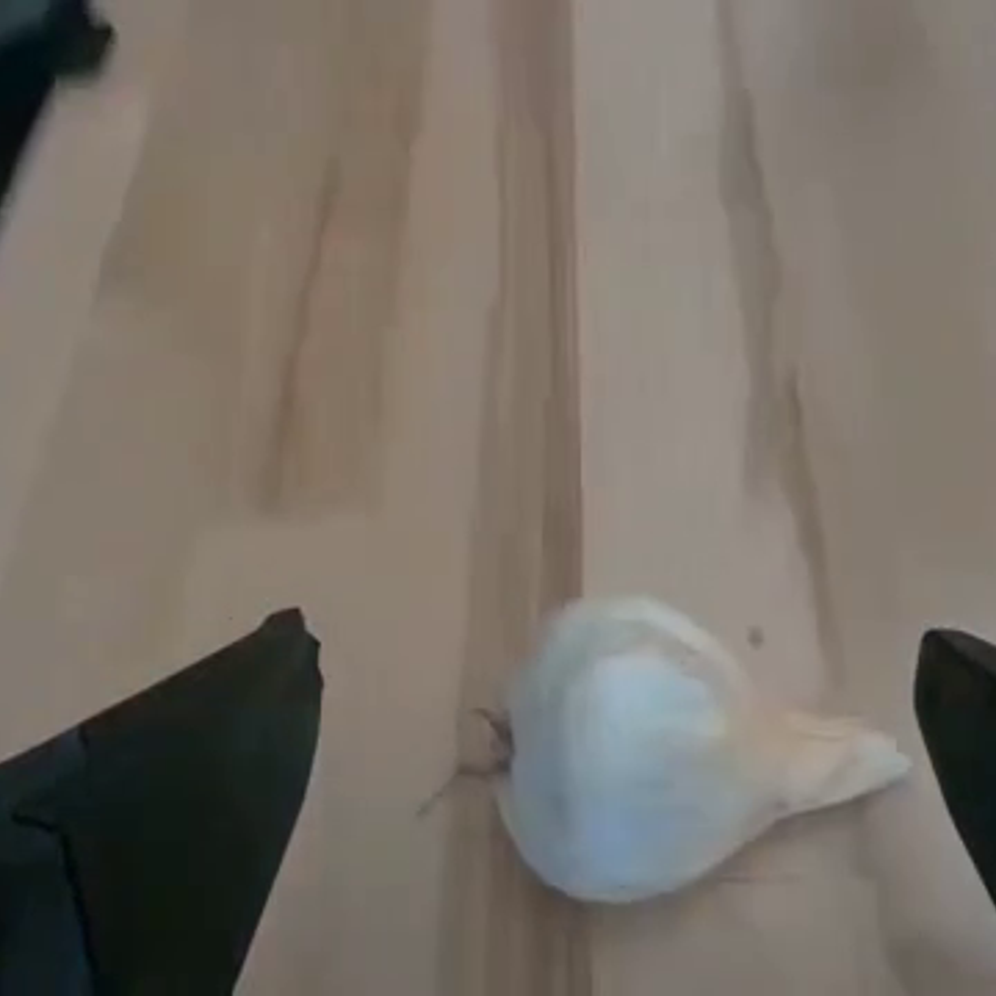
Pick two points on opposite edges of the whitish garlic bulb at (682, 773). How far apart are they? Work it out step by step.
True size: about 4.1 cm
Opposite edges: (604, 903), (743, 674)
Size in pixels = sqrt((743 - 604)^2 + (903 - 674)^2) = 268 px
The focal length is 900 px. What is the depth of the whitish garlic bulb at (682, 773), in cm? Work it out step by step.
Depth = focal length * true size / size in pixels = 900 * 4.1 / 268 = 13.8 cm
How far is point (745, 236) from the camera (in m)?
0.217
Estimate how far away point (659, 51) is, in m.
0.257
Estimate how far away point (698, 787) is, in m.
0.134
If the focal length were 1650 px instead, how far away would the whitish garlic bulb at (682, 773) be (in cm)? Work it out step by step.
Depth = focal length * true size / size in pixels = 1650 * 4.1 / 268 = 25.2 cm
